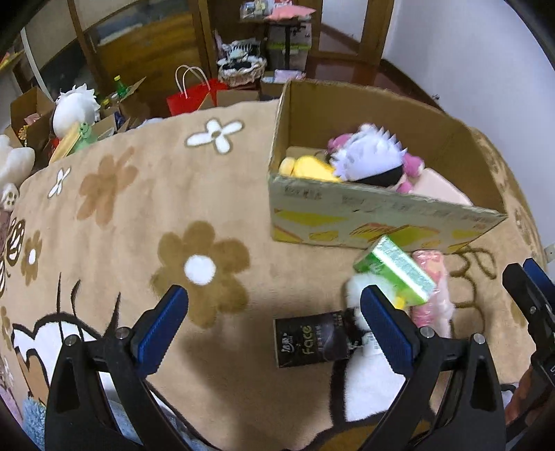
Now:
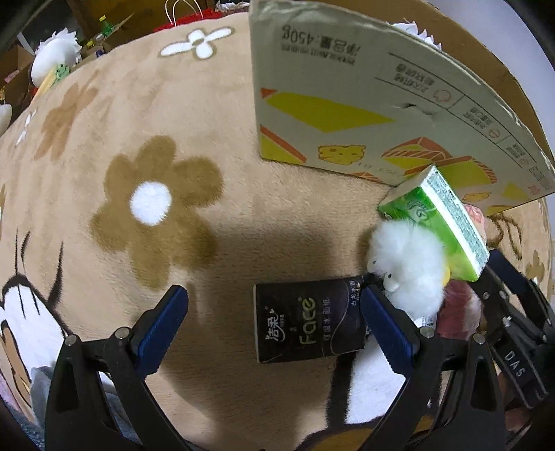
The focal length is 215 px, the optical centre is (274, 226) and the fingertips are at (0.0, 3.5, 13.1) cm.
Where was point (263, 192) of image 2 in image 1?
[276, 261]
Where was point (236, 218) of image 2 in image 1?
[260, 279]
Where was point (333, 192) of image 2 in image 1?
[321, 258]
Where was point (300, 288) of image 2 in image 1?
[301, 320]
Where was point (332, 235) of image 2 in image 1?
[321, 286]
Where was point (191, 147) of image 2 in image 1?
[225, 231]
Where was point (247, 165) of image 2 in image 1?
[265, 244]
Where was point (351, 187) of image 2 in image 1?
[333, 254]
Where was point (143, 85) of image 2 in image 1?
[178, 173]
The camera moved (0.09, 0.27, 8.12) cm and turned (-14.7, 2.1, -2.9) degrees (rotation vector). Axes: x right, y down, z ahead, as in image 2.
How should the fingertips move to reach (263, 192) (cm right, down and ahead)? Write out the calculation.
In image 1: (276, 261)
Lens distortion: too large to triangulate
Depth ≈ 14.2 cm
Right of the camera = (x - centre x) * depth / focal length = (263 - 274) * 14.2 / 215 = -0.7 cm
Down from the camera = (y - centre y) * depth / focal length = (192 - 226) * 14.2 / 215 = -2.2 cm
From the fingertips = (right, down, depth) - fingertips = (-0.7, -2.2, 14.2) - (0.0, 3.5, 13.1) = (-0.7, -5.7, 1.1) cm
Would closing now pinch that exact spot? no
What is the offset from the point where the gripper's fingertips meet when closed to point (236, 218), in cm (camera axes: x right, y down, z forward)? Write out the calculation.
In image 1: (260, 279)
Lens distortion: small
Without the rotation = (260, 279) rotated by (14.7, -2.1, 2.9) degrees = (251, 222)
Shift in x = 251 - 236 = 15 px
Pixels from centre = 251 - 274 = -23 px
Depth = (focal length * move right - pixels from centre * move ahead) / shift = (215 * 0.09 - (-23) * 8.12) / 15 = (19.35 - (-186.76)) / 15 = 206.11 / 15 = 13.7 cm
Right of the camera = (x - centre x) * depth / focal length = (236 - 274) * 13.7 / 215 = -2.4 cm
Down from the camera = (y - centre y) * depth / focal length = (218 - 226) * 13.7 / 215 = -0.5 cm
From the fingertips = (right, down, depth) - fingertips = (-2.4, -0.5, 13.7) - (0.0, 3.5, 13.1) = (-2.4, -4.0, 0.6) cm
Would closing now pinch that exact spot? no
